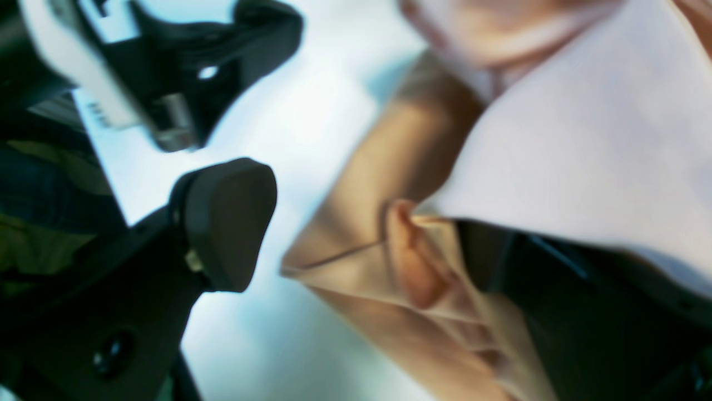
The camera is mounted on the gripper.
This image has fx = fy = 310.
The depth of pixel (253, 148) is 22.8 centimeters.
